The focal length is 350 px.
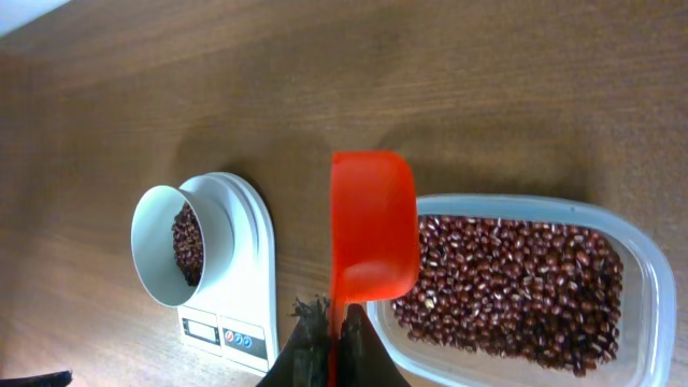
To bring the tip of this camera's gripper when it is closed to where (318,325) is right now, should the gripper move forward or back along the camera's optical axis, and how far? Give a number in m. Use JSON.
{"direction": "back", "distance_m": 0.018}

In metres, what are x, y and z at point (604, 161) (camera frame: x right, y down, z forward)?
(0.177, -0.021, 0.232)

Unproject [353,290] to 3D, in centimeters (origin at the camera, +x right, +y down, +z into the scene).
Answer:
(0.3, 2.6, 9.4)

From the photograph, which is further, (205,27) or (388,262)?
(205,27)

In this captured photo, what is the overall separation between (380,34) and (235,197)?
0.686 ft

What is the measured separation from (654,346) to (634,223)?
8.8cm

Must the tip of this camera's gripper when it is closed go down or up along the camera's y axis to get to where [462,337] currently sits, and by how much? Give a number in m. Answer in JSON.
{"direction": "down", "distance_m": 0.063}

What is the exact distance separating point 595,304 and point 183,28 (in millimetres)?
516

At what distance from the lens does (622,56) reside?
225 millimetres

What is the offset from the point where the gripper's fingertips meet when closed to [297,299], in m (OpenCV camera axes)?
(-0.046, 0.078, 0.274)

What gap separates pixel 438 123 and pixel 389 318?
15.9 cm

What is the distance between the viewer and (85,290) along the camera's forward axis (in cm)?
60.7

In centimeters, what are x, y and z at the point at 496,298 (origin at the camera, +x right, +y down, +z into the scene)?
(10.1, 6.9, 22.7)

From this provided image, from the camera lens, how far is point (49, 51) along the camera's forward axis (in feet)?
2.118

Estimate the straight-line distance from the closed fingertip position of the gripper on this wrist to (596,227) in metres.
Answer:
0.157

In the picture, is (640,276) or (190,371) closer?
(640,276)

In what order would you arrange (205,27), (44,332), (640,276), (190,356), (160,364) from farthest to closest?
(44,332) → (160,364) → (190,356) → (205,27) → (640,276)

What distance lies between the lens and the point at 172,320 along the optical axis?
1.578 ft

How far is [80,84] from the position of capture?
0.593m

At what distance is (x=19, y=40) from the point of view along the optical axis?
712 millimetres

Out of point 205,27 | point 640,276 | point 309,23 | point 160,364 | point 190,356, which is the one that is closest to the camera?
point 640,276

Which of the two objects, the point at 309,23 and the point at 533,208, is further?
the point at 309,23

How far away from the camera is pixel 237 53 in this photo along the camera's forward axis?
0.401m

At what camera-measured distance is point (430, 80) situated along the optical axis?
0.290m

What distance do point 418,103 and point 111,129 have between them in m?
0.496

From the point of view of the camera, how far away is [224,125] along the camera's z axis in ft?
1.362

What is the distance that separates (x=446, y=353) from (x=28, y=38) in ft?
3.048
